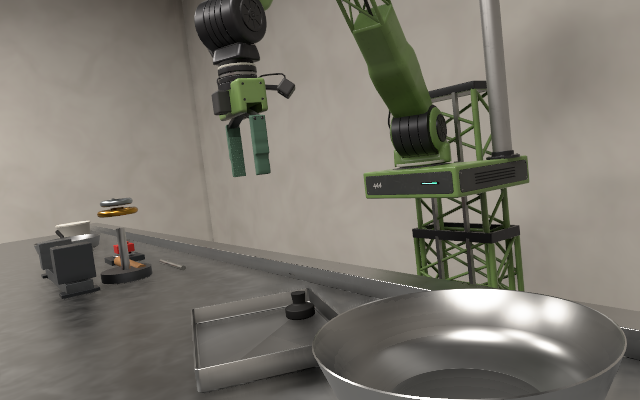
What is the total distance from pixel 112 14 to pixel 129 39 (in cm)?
26.4

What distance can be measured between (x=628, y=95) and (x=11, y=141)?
454.6 cm

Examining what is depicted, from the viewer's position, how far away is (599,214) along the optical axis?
6.635ft

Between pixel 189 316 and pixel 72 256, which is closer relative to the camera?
pixel 189 316

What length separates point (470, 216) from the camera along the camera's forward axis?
2.550 meters

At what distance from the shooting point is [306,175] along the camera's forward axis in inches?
146.85

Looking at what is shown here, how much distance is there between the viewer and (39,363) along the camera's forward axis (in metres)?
0.862

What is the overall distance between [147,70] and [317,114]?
235.7 centimetres

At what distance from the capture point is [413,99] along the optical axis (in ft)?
4.470

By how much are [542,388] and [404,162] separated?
997mm

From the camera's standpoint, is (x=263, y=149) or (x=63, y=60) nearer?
(x=263, y=149)

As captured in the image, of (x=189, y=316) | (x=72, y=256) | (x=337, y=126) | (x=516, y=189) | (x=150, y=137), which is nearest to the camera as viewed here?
(x=189, y=316)

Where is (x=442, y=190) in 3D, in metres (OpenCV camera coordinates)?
(0.313, -0.024, 1.271)

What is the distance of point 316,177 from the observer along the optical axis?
3.627m

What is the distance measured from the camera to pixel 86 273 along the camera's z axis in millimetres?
1421

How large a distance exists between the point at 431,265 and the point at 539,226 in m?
0.880

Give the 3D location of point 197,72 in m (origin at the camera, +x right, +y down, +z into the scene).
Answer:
(-1.257, -1.309, 5.106)

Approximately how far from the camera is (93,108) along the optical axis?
4689 millimetres

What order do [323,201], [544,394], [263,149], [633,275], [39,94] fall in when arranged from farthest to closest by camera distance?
[39,94] > [323,201] > [633,275] > [263,149] > [544,394]

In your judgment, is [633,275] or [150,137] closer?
[633,275]

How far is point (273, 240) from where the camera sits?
14.067 ft

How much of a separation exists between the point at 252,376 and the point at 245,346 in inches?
5.39

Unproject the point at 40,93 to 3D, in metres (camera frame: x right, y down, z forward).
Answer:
(-2.494, -0.950, 4.438)
